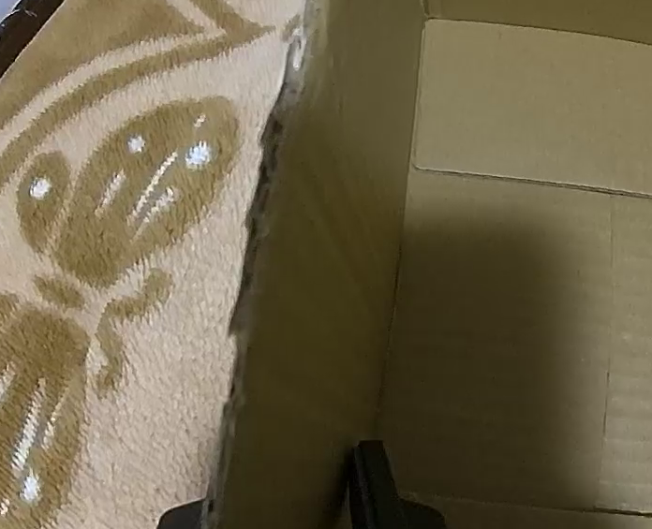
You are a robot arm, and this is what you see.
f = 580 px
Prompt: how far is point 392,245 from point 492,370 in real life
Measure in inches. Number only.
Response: 1.8

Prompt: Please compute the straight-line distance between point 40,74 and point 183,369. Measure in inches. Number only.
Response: 8.2

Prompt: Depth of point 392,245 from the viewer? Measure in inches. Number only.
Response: 6.3

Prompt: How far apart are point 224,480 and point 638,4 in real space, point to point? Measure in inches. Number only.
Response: 8.1

